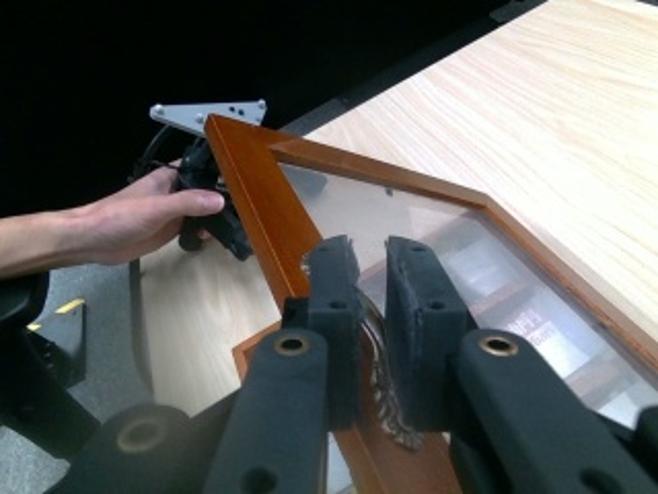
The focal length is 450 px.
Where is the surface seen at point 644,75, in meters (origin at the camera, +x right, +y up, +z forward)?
(0.285, 0.155, 0.400)

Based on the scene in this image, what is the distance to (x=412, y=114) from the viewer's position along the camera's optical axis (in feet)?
1.59

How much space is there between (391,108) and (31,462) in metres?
1.42

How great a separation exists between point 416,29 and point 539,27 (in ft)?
1.51

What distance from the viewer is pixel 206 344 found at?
15.08 inches

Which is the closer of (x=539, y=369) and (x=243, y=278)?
(x=539, y=369)

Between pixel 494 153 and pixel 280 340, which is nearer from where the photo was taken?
pixel 280 340

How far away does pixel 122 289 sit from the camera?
160.3 cm

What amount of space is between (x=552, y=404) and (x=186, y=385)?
350mm

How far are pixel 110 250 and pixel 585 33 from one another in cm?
51.2

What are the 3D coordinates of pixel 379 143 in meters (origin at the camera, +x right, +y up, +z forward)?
(0.053, 0.110, 0.473)

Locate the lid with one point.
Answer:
[428, 221]

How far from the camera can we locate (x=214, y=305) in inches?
16.03

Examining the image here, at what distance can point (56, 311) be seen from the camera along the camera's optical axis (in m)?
1.65

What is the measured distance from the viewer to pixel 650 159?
344 millimetres

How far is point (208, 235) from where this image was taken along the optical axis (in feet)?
1.45

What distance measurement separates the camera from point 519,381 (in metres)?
0.06

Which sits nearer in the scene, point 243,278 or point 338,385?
point 338,385
